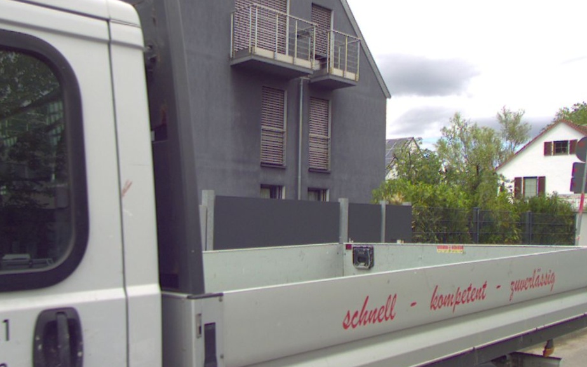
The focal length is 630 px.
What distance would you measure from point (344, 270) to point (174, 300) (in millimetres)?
1878

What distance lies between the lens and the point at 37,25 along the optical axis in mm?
1526

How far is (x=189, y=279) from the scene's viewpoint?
4.37m

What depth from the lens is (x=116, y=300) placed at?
12.9 feet

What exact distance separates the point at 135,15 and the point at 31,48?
0.98ft

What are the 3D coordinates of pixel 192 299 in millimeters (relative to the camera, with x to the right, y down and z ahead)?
(-717, 779, 4285)

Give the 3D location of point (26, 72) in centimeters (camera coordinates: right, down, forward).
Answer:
(-68, -27, 154)

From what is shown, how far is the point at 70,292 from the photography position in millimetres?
3695

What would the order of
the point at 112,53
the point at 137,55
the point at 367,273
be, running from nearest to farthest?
the point at 112,53 → the point at 137,55 → the point at 367,273

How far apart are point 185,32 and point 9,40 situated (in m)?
0.65

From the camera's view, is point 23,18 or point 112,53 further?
point 112,53

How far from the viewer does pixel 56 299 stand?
11.9 feet

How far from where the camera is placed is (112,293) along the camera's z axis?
154 inches

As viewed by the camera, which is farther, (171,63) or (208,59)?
(208,59)

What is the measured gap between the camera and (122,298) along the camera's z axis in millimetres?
3957

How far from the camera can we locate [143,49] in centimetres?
187

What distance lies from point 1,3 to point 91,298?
2.67 m

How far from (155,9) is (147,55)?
0.12 metres

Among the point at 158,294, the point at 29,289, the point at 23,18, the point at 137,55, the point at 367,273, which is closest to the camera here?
the point at 23,18

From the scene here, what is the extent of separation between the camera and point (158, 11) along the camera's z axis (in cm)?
174

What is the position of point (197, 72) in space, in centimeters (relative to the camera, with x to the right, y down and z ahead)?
(-31, -33, 196)

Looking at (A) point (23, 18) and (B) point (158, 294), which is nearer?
(A) point (23, 18)

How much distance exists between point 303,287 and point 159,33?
3024 millimetres
